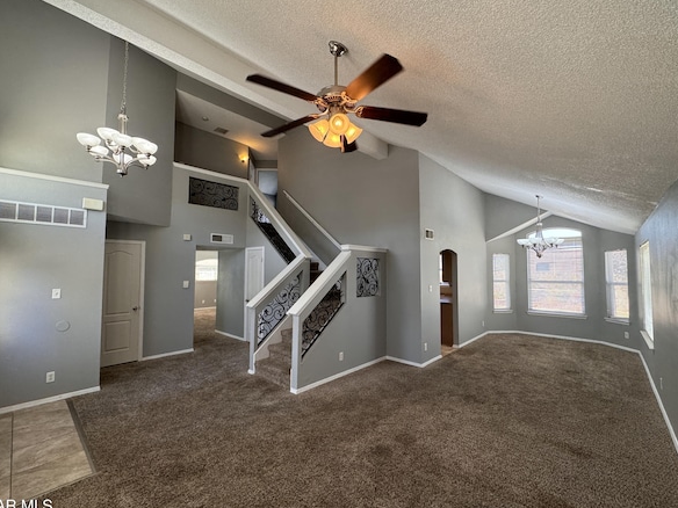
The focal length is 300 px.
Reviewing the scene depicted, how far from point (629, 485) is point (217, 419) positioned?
3512 millimetres

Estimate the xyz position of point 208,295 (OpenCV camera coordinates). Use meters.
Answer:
(-4.99, 1.57, 11.31)

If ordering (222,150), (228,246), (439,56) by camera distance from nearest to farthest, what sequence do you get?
1. (439,56)
2. (228,246)
3. (222,150)

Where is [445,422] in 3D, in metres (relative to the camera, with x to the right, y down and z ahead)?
(1.09, 1.74, 3.11)

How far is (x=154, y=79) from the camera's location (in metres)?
5.03

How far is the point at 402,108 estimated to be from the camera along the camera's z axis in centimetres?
285

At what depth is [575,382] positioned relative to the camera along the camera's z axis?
4.29 meters

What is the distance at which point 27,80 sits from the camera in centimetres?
363

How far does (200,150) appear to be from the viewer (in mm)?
7145

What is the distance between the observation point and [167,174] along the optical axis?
206 inches

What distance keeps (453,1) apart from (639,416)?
14.5ft

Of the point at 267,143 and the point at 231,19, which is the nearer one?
the point at 231,19

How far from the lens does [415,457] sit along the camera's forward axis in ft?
8.26

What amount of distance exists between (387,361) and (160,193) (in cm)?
482

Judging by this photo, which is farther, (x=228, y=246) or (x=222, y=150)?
(x=222, y=150)

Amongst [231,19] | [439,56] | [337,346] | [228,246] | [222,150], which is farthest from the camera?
[222,150]

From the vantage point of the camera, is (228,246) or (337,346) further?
(228,246)

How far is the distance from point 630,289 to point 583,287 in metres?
0.97

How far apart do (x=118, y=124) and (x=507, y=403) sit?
6498 mm

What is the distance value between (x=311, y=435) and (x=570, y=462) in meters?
2.18

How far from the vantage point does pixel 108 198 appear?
14.4 feet

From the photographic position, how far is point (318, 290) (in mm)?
4013

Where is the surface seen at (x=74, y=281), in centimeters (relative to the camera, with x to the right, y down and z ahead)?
(-326, 33, 362)
